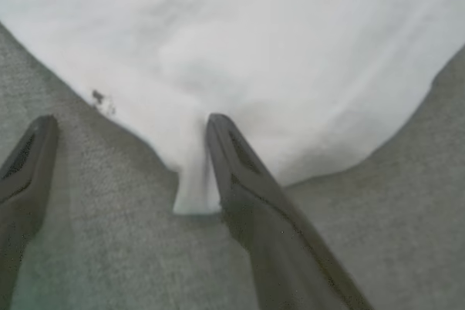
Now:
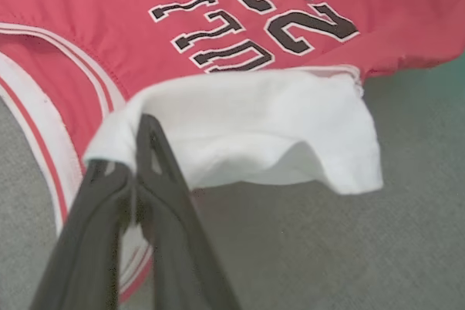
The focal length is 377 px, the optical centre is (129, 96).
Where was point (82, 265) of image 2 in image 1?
on the gripper
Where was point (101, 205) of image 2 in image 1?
on the gripper
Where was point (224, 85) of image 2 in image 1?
moved
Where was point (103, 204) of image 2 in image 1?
on the gripper
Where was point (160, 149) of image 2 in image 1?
on the gripper
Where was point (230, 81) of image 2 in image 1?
moved
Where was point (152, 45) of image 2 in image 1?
out of view
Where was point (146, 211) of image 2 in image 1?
on the gripper
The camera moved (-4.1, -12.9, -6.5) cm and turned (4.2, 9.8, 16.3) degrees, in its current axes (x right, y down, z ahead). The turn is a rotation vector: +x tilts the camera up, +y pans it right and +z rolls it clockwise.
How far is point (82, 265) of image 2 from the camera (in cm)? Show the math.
In image 1: it moves with the camera, so can't triangulate
Depth by eye: about 6.2 cm
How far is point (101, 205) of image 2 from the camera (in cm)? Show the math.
In image 1: it moves with the camera, so can't triangulate
Depth by eye: about 7.3 cm
